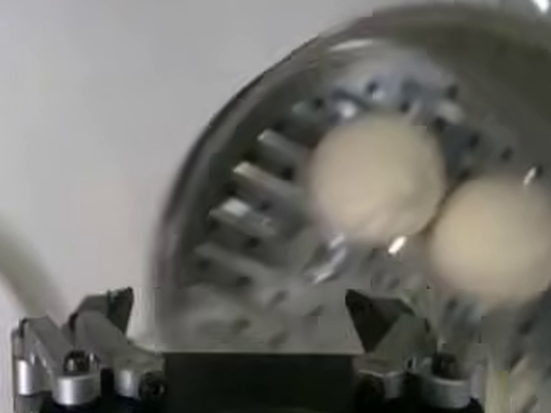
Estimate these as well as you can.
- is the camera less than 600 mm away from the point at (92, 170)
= yes
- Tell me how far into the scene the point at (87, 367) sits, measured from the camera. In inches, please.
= 5.7
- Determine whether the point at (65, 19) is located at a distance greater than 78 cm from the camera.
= no
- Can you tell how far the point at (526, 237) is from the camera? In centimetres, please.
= 33.2
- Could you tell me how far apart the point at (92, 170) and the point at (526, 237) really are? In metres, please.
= 0.312
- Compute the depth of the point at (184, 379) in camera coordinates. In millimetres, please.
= 157
